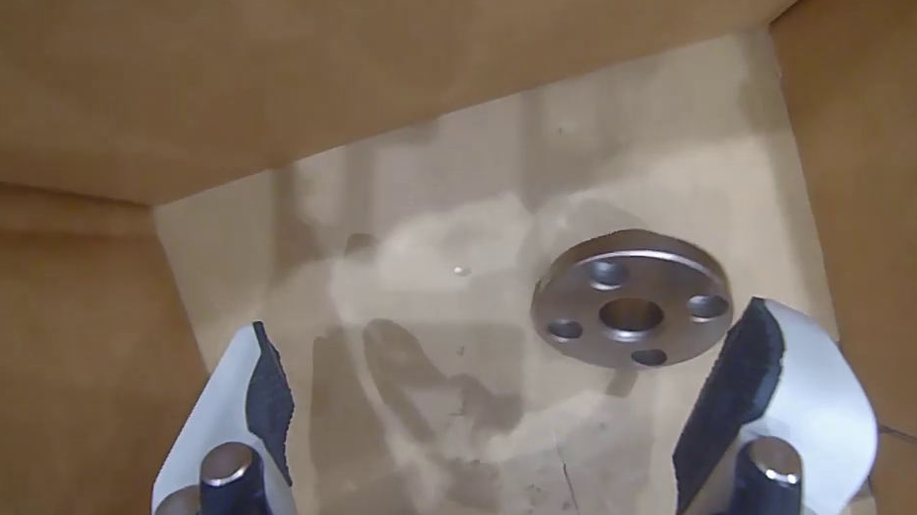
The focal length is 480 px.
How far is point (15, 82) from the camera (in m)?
0.08
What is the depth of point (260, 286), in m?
0.16
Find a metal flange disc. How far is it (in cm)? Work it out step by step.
Location: (630, 310)
Edges: (533, 298), (730, 298)
Size in the image = 730 - 533 = 197 px
True size: about 5.6 cm
Depth = focal length * true size / size in the image = 480 * 5.6 / 197 = 13.6 cm
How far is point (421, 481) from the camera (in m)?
0.17
